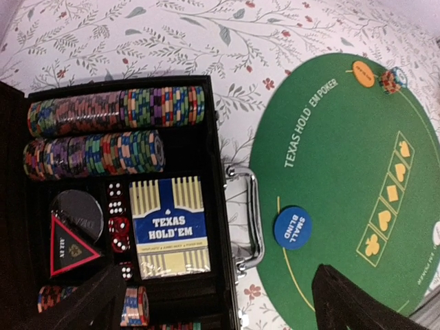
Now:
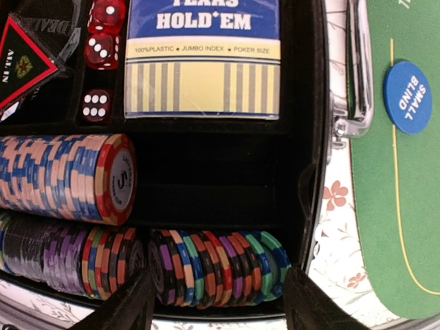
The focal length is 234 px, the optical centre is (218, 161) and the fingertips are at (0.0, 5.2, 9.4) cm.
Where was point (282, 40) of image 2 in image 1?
[208, 235]
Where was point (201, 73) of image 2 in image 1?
[173, 257]
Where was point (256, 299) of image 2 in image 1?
out of view
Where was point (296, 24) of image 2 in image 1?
[213, 226]
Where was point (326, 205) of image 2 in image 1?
[248, 297]
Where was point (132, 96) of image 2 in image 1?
[144, 270]
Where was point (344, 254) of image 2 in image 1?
[269, 319]
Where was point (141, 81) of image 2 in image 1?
[147, 263]
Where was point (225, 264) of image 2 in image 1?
out of view
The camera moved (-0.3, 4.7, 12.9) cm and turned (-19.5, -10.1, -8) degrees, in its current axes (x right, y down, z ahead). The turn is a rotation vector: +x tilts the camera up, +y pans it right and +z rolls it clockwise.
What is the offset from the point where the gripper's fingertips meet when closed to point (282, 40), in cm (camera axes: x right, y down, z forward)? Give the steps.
Same point in image 1: (208, 235)
Lens distortion: too large to triangulate
Depth ≈ 8.7 cm
Right of the camera ≈ 2.7 cm
Down from the camera ≈ -5.1 cm
From the fingertips = (right, down, depth) - fingertips = (2.7, -5.1, 8.7) - (0.0, 5.2, 9.4) = (2.7, -10.3, -0.7) cm
Between the fingers? no
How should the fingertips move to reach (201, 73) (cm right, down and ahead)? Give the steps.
Same point in image 1: (173, 257)
Lens distortion: too large to triangulate
Depth ≈ 8.9 cm
Right of the camera ≈ -0.7 cm
Down from the camera ≈ -3.6 cm
From the fingertips = (right, down, depth) - fingertips = (-0.7, -3.6, 8.9) - (0.0, 5.2, 9.4) = (-0.7, -8.8, -0.5) cm
Between the fingers? no
